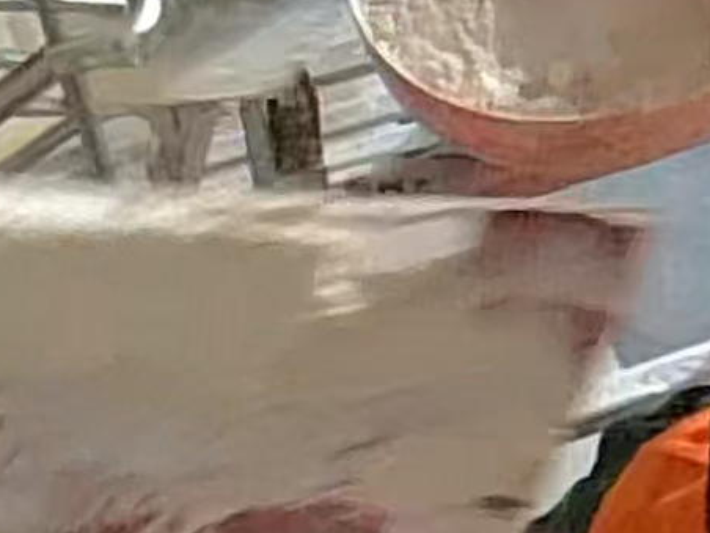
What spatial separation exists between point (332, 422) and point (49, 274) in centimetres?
6.6

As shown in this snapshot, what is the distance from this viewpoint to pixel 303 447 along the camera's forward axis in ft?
0.83

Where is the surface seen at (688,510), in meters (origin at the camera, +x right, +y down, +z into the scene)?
(0.143, 0.104, 0.532)

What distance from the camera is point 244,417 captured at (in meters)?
0.25

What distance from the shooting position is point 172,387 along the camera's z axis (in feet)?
0.78

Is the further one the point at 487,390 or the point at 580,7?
the point at 580,7

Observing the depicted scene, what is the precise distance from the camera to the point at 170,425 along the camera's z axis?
0.24m

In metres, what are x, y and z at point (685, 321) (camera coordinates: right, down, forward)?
(0.230, 0.038, 0.870)

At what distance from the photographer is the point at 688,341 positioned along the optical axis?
0.88 meters

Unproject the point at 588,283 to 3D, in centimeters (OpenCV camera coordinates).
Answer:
(5.0, 0.4, 26.8)

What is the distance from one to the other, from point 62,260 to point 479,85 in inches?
15.73

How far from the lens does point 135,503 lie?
24.3cm

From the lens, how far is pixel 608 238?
26.8cm

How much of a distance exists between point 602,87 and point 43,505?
0.42 m

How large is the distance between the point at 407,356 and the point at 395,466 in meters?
0.02

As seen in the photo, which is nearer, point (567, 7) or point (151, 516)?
point (151, 516)

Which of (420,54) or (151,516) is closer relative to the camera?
(151,516)

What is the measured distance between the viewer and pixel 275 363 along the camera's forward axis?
0.24 m

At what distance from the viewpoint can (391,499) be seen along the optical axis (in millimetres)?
259

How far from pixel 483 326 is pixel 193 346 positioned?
0.205ft

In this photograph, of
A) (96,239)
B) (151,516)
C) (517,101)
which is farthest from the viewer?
(517,101)

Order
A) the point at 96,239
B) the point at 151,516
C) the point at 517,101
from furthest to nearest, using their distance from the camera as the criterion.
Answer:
the point at 517,101 > the point at 151,516 > the point at 96,239
